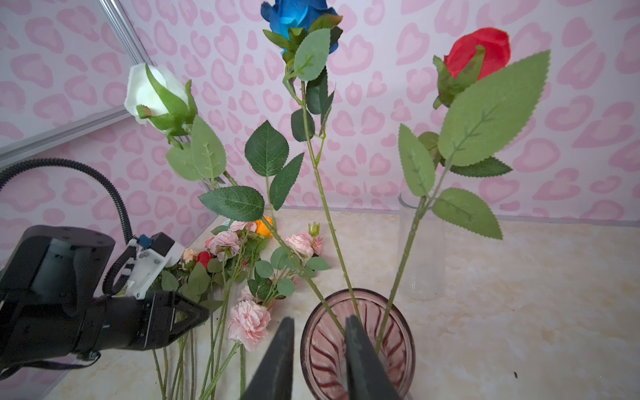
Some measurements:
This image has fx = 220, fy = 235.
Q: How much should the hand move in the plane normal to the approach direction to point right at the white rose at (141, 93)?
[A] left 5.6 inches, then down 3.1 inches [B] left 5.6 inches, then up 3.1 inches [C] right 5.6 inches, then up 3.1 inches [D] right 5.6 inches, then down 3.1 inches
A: [B]
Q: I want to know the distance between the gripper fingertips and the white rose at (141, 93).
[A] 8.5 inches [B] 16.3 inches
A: [A]
